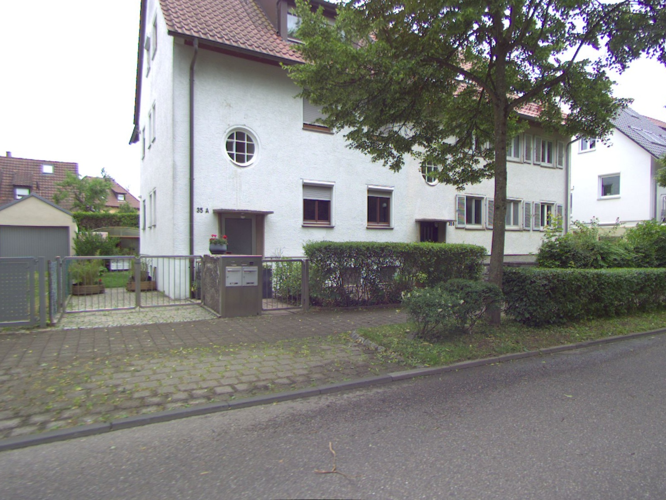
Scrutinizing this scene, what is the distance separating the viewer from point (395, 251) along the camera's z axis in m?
10.5

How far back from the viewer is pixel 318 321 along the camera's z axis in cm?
789

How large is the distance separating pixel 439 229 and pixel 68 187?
2607cm

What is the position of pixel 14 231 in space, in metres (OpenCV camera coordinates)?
(-15.18, -0.83, 19.09)

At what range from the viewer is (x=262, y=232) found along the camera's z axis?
468 inches

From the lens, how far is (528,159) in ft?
60.2

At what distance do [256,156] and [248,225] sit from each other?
1.91 m

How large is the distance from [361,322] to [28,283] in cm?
587

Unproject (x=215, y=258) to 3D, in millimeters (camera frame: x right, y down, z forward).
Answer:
(-2412, 170, 8335)

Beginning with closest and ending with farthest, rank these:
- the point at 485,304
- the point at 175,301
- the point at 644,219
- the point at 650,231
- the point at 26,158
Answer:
the point at 485,304 < the point at 175,301 < the point at 650,231 < the point at 644,219 < the point at 26,158

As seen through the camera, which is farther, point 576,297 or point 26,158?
point 26,158

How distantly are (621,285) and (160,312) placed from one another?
403 inches

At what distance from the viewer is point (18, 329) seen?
6472 millimetres

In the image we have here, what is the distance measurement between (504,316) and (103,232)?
18.0 metres

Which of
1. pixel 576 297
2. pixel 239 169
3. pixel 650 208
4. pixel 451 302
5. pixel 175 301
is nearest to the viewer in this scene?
pixel 451 302

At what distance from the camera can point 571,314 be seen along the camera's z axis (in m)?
8.80

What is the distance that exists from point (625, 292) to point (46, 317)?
12.1 m

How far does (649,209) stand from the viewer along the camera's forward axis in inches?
933

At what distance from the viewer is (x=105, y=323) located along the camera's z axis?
7143mm

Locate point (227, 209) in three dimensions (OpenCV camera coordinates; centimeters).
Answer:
(-291, -106, 1117)

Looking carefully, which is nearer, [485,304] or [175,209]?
[485,304]

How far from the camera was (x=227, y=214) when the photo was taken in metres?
11.6

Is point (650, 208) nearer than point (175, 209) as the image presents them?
No
